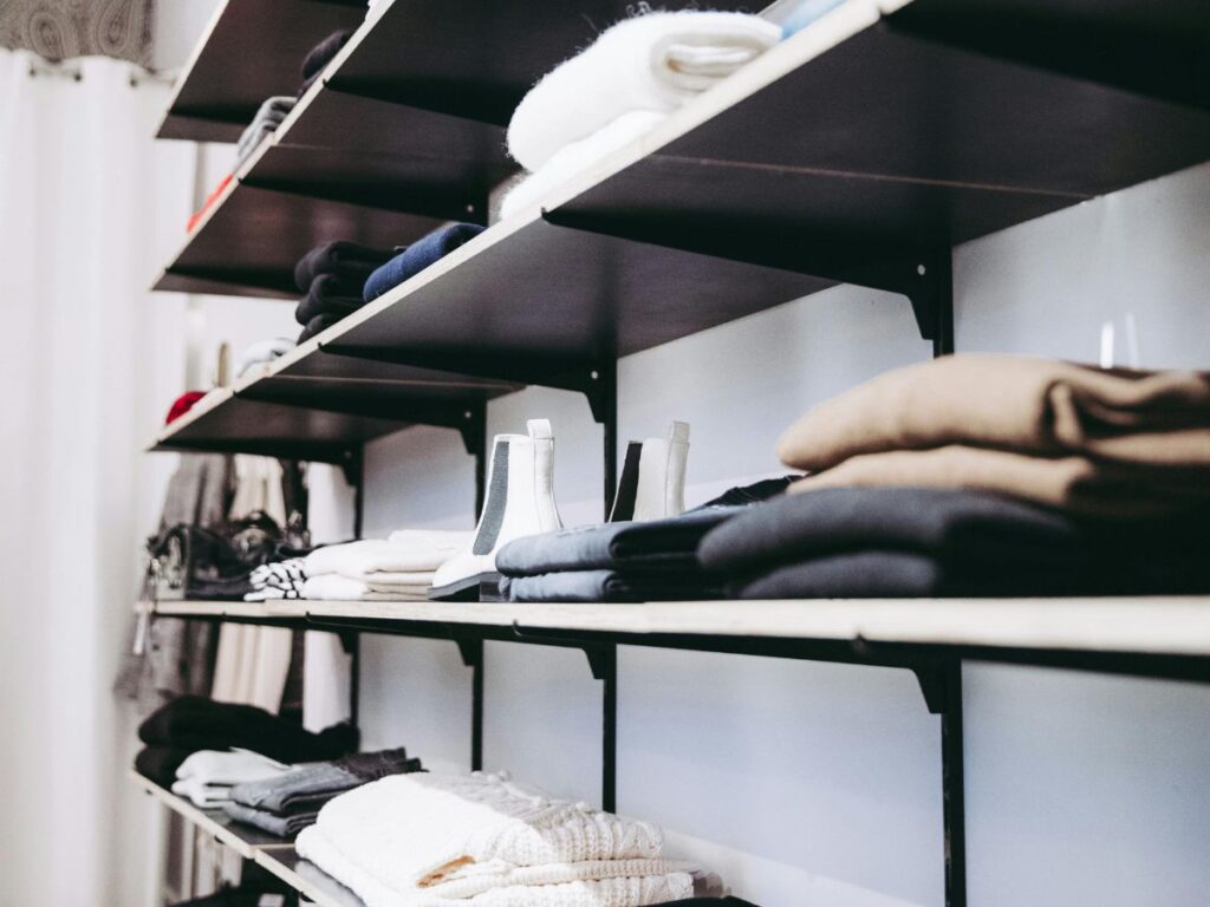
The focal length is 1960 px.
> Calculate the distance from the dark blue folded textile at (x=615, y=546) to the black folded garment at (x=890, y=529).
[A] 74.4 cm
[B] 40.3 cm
B
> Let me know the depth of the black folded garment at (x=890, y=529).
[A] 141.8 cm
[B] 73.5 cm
A
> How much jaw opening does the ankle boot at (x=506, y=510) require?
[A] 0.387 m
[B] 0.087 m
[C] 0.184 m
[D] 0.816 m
B
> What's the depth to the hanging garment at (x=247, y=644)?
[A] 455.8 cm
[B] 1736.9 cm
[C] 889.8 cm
A
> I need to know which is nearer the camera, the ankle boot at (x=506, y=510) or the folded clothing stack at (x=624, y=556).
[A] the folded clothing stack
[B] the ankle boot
A
